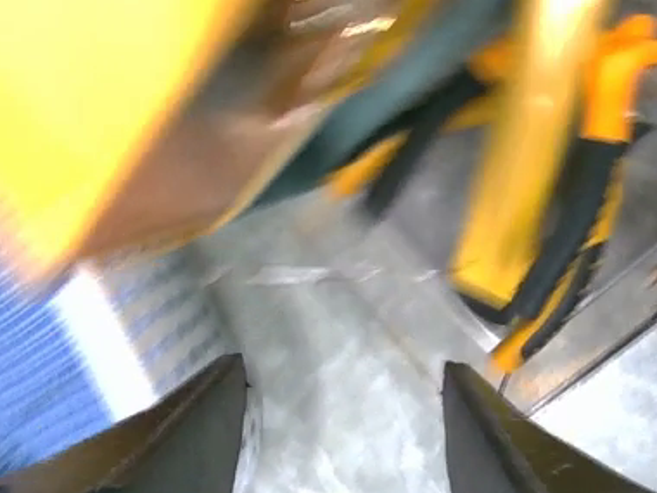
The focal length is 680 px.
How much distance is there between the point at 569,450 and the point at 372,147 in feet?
0.52

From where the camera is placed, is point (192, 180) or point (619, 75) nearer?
point (192, 180)

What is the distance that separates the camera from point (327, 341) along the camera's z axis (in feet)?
0.95

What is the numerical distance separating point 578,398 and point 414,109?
0.12 m

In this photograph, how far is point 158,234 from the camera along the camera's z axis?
16.8 centimetres

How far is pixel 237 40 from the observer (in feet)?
0.39

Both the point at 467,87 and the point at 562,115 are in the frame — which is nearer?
the point at 562,115

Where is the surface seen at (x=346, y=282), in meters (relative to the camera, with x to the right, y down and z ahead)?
(0.008, 0.015, 0.279)

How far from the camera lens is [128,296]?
23.4 cm

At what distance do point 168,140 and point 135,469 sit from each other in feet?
0.22

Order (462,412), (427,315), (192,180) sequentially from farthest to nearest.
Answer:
(427,315) > (192,180) > (462,412)

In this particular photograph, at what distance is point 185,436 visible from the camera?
101 mm

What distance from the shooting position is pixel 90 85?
0.412 feet

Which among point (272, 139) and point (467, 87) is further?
point (467, 87)

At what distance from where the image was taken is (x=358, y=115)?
258 millimetres

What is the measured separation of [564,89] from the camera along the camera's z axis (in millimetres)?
190

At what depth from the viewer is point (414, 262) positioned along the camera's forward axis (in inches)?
10.44

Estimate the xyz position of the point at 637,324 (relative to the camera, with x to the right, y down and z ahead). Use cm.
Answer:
(11.1, 2.8, 23.6)

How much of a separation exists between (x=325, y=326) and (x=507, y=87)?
132mm

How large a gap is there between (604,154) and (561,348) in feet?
0.28

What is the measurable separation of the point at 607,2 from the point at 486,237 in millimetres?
76

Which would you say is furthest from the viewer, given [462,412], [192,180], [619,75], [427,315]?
[427,315]

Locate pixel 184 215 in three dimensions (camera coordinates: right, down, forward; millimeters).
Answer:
(-36, -7, 171)
